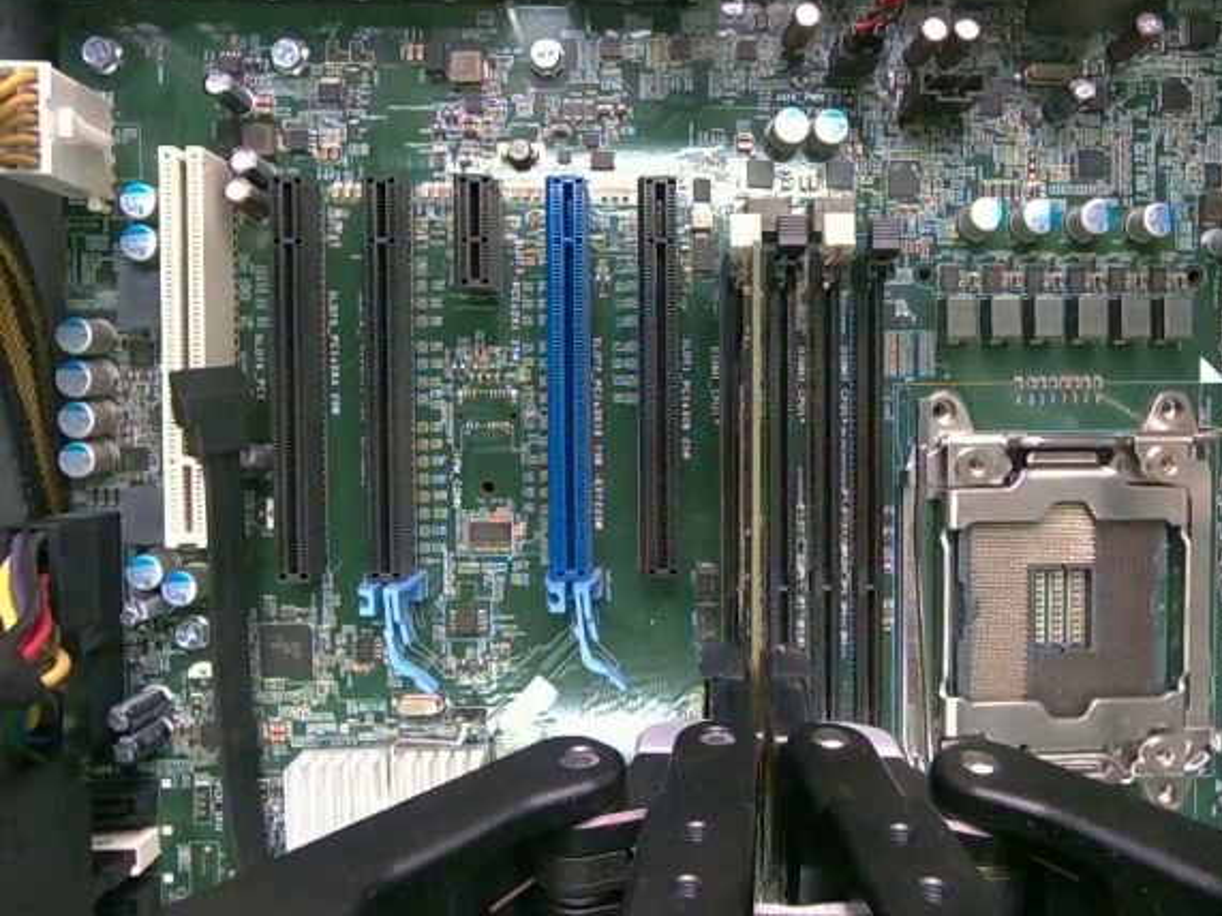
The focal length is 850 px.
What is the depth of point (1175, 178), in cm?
20.3
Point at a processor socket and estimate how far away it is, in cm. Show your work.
Pixel: (1058, 551)
Edges: (904, 598), (1210, 598)
Apparent span = 1210 - 904 = 306 px
Real span: about 7.6 cm
Distance from the camera = focal length * real span / apparent span = 850 * 7.6 / 306 = 21.1 cm
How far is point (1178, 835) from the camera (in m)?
0.087
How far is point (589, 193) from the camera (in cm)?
19.6
